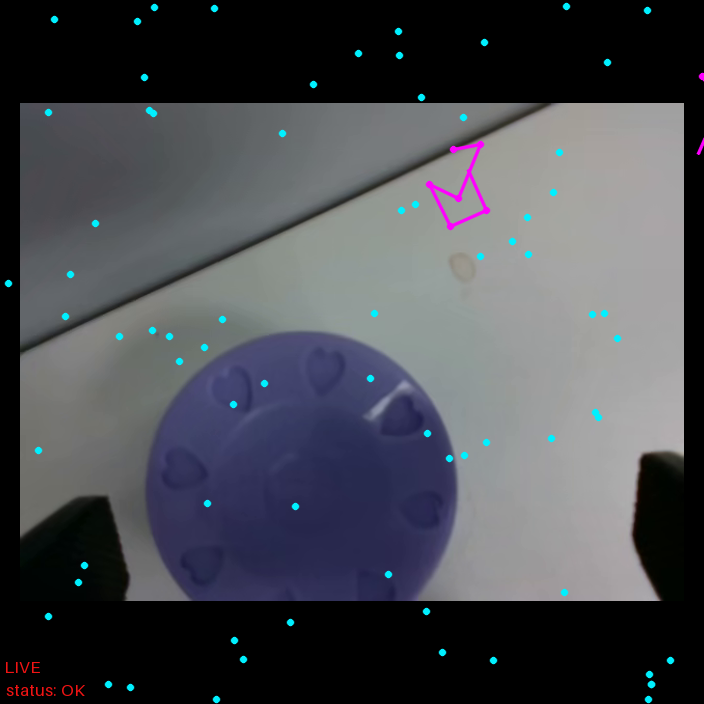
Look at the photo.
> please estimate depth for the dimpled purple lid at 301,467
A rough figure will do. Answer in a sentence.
The range from the camera to the dimpled purple lid at 301,467 is 14cm.
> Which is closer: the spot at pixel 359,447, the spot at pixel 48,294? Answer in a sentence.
Checking the spot at pixel 359,447 against the spot at pixel 48,294, the one with less depth is the spot at pixel 359,447.
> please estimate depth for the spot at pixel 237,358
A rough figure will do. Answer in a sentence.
Along the camera's viewing axis, the spot at pixel 237,358 is 14cm out.
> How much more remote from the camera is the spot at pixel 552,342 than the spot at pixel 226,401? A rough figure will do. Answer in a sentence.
Behind the spot at pixel 226,401, at a greater camera distance, sits the spot at pixel 552,342, by 6cm.
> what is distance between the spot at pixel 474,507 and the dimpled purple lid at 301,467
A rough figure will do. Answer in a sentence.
The Euclidean distance from the spot at pixel 474,507 to the dimpled purple lid at 301,467 measures 7cm.
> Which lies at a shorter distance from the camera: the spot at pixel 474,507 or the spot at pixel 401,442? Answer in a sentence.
Looking at the spot at pixel 474,507 and the spot at pixel 401,442, the camera sits closer to the spot at pixel 401,442.
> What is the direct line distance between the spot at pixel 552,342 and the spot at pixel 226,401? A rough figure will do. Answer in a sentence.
The spot at pixel 552,342 and the spot at pixel 226,401 are 11cm apart.
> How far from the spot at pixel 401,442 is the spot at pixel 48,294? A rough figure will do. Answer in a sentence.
As the crow flies, the spot at pixel 48,294 to the spot at pixel 401,442 is 10cm.
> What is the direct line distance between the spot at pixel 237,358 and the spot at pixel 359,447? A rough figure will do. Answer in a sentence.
Taking depth into account, the spot at pixel 237,358 and the spot at pixel 359,447 are 3cm apart.
